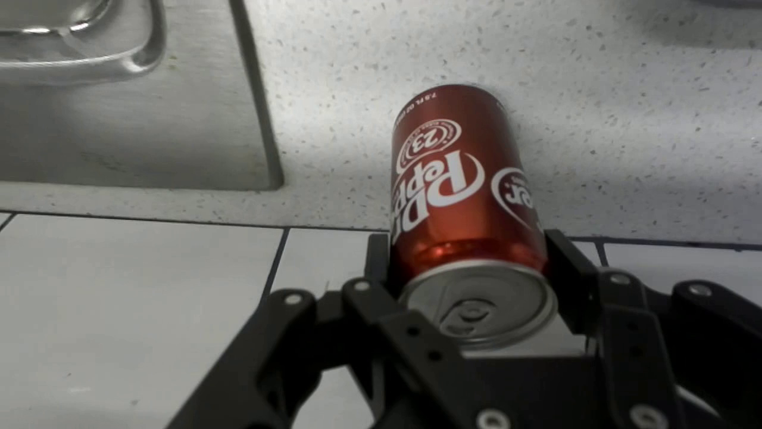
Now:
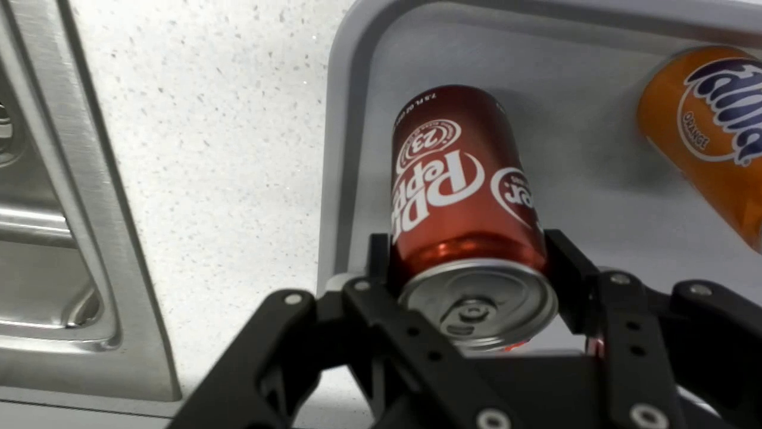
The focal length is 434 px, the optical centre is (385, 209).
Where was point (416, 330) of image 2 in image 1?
on the gripper
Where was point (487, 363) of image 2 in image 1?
on the gripper
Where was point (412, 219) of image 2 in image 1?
moved
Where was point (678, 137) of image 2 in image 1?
out of view
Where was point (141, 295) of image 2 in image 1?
out of view
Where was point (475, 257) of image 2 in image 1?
moved
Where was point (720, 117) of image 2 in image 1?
out of view
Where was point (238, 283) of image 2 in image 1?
out of view
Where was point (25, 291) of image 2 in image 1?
out of view
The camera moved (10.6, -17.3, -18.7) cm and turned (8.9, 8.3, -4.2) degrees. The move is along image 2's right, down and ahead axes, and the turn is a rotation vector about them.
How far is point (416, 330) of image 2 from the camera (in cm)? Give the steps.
Same point in image 1: it moves with the camera, so can't triangulate
Depth ≈ 9.5 cm
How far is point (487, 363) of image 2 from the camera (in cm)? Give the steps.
Same point in image 1: it moves with the camera, so can't triangulate
Depth ≈ 9.1 cm
